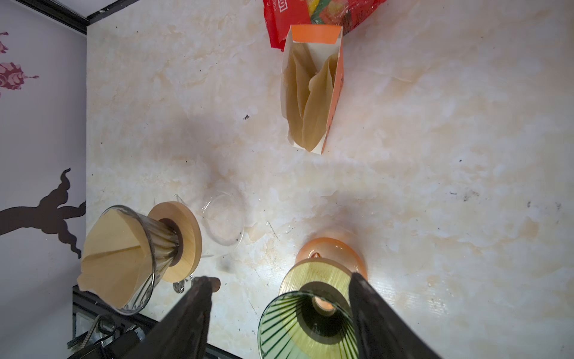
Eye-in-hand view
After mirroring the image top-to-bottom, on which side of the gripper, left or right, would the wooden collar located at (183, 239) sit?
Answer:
Left.
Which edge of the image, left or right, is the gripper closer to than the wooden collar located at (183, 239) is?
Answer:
Right.
